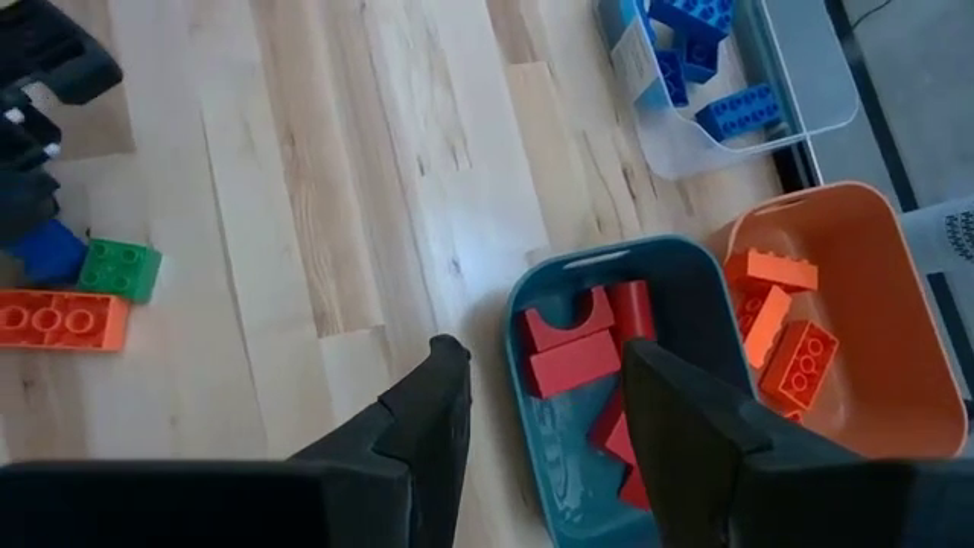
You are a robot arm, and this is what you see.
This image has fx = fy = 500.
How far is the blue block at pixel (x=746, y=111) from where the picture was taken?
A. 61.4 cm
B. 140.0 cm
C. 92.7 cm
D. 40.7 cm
D
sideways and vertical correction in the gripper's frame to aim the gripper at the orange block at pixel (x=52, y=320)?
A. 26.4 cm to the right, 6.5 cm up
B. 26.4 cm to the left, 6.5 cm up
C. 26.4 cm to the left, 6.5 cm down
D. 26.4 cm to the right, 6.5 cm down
C
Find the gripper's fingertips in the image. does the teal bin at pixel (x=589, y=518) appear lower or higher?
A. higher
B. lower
B
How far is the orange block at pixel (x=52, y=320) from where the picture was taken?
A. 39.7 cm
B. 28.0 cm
B
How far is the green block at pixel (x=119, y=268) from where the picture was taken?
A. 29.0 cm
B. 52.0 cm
A
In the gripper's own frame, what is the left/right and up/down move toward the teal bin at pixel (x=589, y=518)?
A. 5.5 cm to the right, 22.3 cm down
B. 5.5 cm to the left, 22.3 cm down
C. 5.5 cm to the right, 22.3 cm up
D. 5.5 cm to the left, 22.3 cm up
A
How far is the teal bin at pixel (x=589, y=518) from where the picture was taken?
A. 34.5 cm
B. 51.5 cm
A
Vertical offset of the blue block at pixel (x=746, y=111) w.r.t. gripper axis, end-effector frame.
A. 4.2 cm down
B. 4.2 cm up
B
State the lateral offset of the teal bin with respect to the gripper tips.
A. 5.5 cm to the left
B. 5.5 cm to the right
B
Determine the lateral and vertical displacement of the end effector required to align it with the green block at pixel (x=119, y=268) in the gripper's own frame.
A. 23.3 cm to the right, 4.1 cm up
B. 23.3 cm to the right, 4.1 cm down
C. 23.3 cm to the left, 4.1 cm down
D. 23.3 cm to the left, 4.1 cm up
C
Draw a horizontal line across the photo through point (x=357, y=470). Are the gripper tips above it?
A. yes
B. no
A
